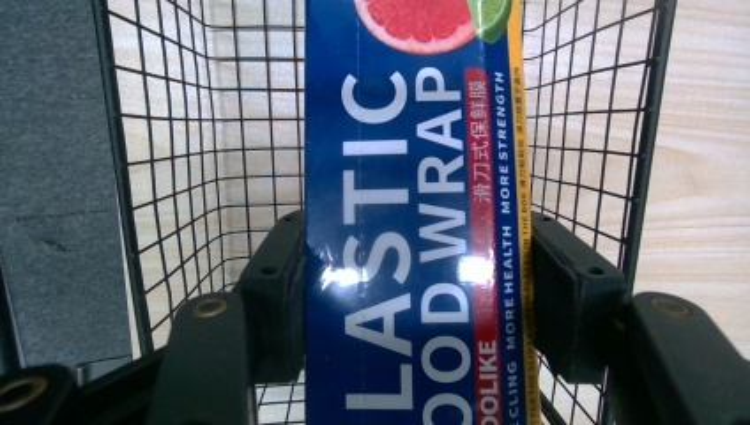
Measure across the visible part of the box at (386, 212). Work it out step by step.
Physical size: about 4.6 cm
Edge pixels: (306, 212), (529, 212)
Size in the image = 529 - 306 = 223 px
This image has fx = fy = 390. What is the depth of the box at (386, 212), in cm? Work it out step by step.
Distance from the camera = focal length * physical size / size in the image = 390 * 4.6 / 223 = 8.0 cm
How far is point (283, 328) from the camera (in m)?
0.07
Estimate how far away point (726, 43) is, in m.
0.18
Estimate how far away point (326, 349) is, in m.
0.08
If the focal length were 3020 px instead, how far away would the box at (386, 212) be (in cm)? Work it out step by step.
Distance from the camera = focal length * physical size / size in the image = 3020 * 4.6 / 223 = 62.3 cm
